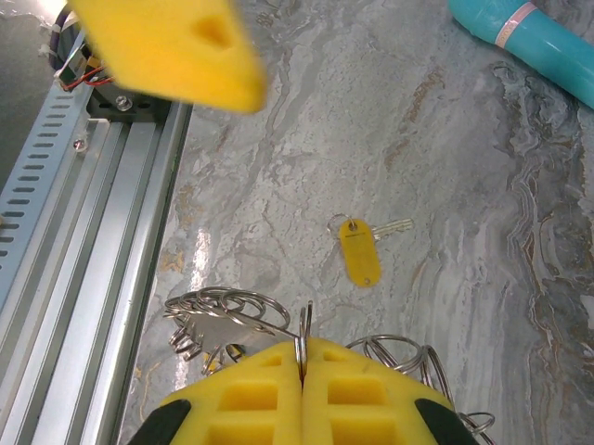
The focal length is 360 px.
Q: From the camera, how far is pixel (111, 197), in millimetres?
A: Around 282 mm
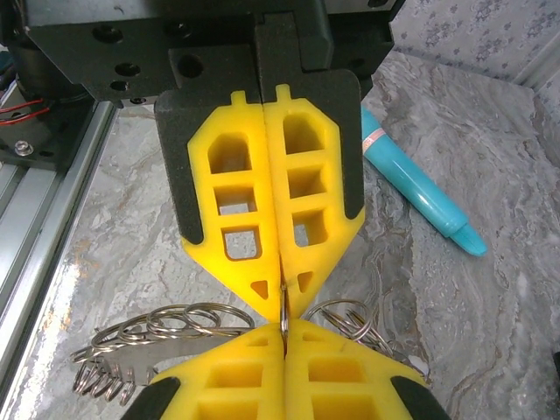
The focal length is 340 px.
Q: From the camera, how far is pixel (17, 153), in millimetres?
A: Around 290 mm
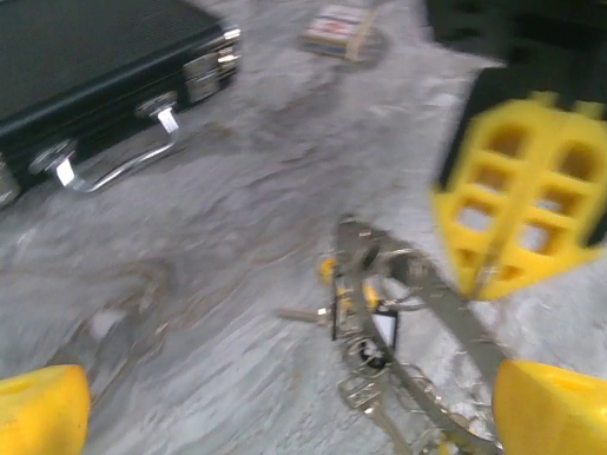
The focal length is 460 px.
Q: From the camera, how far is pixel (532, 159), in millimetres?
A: Around 132 mm
